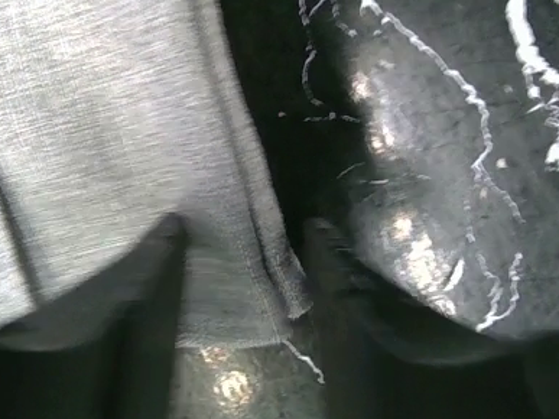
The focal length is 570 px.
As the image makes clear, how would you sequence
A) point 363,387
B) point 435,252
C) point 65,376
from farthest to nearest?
point 435,252
point 363,387
point 65,376

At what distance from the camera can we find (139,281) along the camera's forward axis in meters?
0.098

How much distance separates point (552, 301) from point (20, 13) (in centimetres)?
15.9

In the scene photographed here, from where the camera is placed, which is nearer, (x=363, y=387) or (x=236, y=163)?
(x=363, y=387)

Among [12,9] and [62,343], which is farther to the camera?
[12,9]

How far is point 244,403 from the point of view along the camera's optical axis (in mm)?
168

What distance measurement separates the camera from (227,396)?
16.7 centimetres

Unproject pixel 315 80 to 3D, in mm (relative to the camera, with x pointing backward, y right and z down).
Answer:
(-144, 9, -34)

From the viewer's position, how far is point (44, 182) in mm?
147

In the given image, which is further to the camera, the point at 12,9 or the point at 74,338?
the point at 12,9

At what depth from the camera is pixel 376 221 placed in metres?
0.153

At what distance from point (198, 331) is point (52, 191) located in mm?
56

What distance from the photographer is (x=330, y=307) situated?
0.106 meters

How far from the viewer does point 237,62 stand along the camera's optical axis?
0.472 feet

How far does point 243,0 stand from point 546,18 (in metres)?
0.077

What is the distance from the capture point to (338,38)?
0.142 meters

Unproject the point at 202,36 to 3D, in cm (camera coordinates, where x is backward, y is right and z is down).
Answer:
(-13.7, -1.9, -4.3)

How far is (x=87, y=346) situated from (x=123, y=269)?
0.038m

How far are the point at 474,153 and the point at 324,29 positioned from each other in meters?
0.051

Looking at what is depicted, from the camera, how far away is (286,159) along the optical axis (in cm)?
15.0

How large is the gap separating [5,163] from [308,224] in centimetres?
8.2

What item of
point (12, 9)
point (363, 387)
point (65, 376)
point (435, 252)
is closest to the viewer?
point (65, 376)

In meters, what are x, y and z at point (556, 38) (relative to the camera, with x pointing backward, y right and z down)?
(-0.141, 0.070, -0.043)
